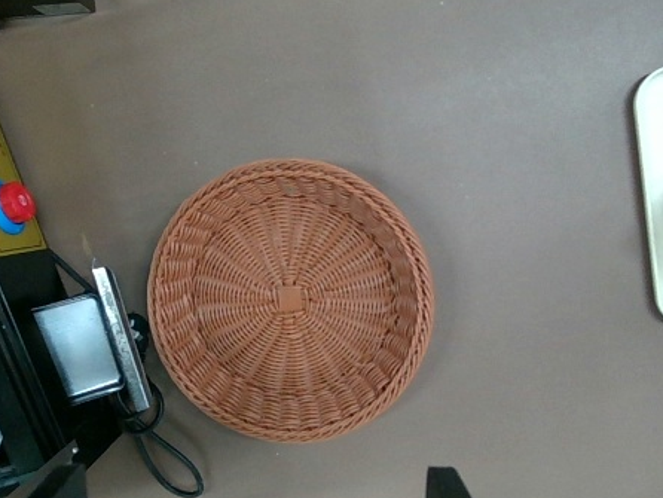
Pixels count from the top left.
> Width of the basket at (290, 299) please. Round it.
About 29 cm.
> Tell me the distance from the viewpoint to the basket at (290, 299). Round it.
About 62 cm.
